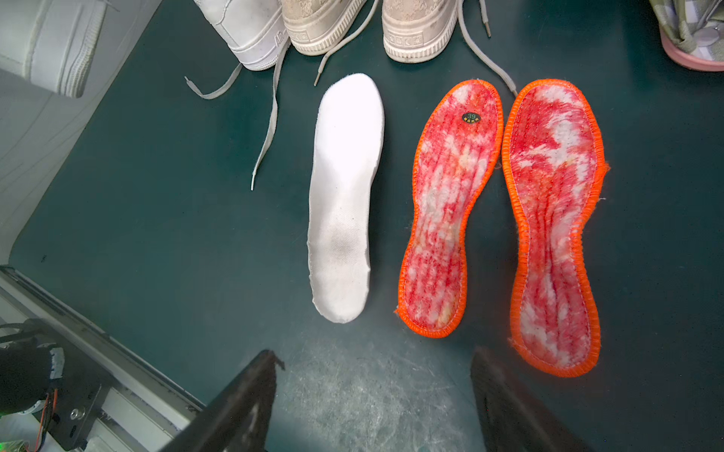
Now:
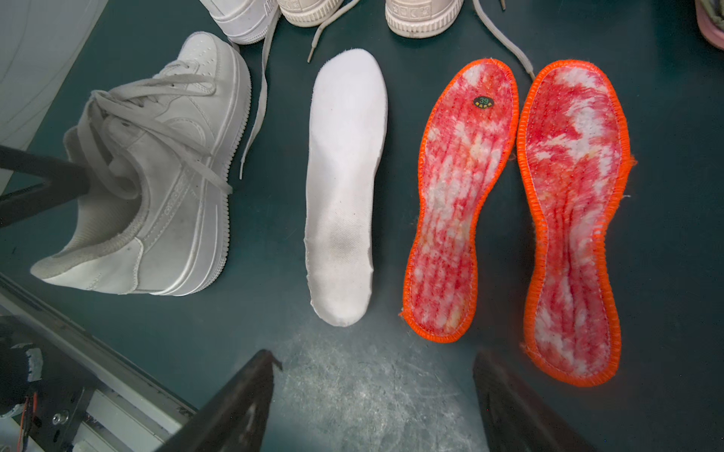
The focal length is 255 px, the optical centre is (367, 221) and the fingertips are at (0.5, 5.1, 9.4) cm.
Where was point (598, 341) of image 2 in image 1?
[579, 333]
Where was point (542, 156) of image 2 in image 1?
[524, 164]
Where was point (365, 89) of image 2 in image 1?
[364, 108]
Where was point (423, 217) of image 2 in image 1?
[417, 222]
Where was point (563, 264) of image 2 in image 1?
[546, 262]
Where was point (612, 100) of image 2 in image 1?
[587, 113]
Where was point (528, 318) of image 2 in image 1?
[513, 312]
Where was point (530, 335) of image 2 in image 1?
[516, 329]
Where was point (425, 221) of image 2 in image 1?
[418, 225]
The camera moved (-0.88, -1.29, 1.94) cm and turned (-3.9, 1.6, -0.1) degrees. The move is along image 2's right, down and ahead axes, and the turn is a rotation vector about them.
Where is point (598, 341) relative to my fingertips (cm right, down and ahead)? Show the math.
Match in image 1: (579, 333)
Lens distortion: small
Corrected for the turn = (579, 333) rotated by (3.9, -1.6, 0.1) degrees = (562, 311)
Disparity in x = 562 - 598 = -36 px
Pixels from centre = 562 - 367 = 195 px
Depth = (focal length * move right - pixels from centre * move ahead) / disparity = (255 * (-0.88) - 195 * 1.94) / (-36) = (-224.4 - 378.3) / (-36) = -602.7 / (-36) = 16.7 cm
Right of the camera: about 15.2 cm
Down from the camera: about 7.4 cm
From the fingertips = (right, down, depth) - fingertips = (15.2, 7.4, 16.7) - (0.5, 5.1, 9.4) = (14.7, 2.3, 7.3) cm
Between the fingers? no
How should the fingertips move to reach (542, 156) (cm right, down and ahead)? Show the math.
Match in image 1: (524, 164)
Lens distortion: small
Corrected for the turn = (524, 164) rotated by (3.9, -1.6, 0.1) degrees = (517, 147)
Disparity in x = 517 - 542 = -25 px
Pixels from centre = 517 - 367 = 150 px
Depth = (focal length * move right - pixels from centre * move ahead) / disparity = (255 * (-0.88) - 150 * 1.94) / (-25) = (-224.4 - 291) / (-25) = -515.4 / (-25) = 20.6 cm
Right of the camera: about 14.2 cm
Down from the camera: about -4.9 cm
From the fingertips = (right, down, depth) - fingertips = (14.2, -4.9, 20.6) - (0.5, 5.1, 9.4) = (13.7, -10.0, 11.2) cm
Between the fingers? no
